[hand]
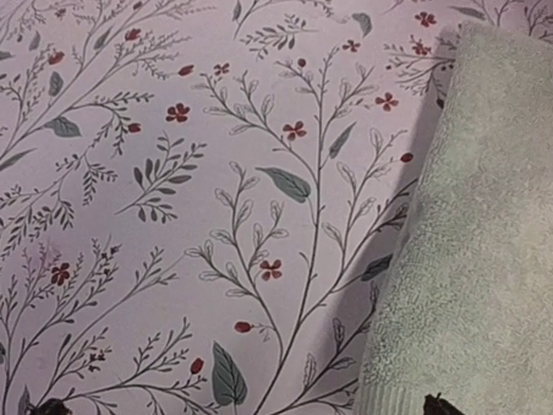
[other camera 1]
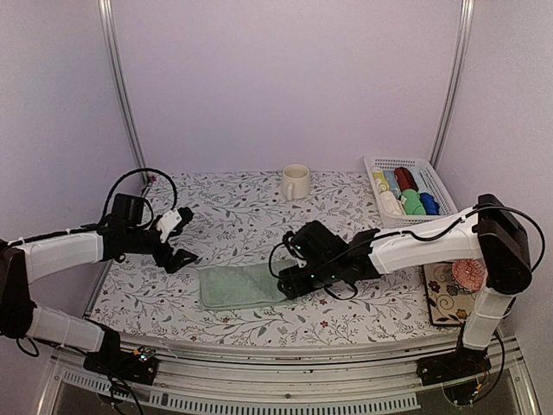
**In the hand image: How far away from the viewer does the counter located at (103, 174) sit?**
Approx. 25.2 centimeters.

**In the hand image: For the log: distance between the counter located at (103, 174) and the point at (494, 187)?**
Approx. 23.0 centimeters.

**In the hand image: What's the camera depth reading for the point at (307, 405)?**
Approx. 18.3 centimeters.

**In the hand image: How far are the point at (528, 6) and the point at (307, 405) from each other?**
Approx. 34.6 centimeters.

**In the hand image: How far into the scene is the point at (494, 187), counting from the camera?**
Approx. 19.0 centimeters.

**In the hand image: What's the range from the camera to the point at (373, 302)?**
Approx. 20.2 centimeters.

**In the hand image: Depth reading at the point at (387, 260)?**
Approx. 21.0 centimeters.

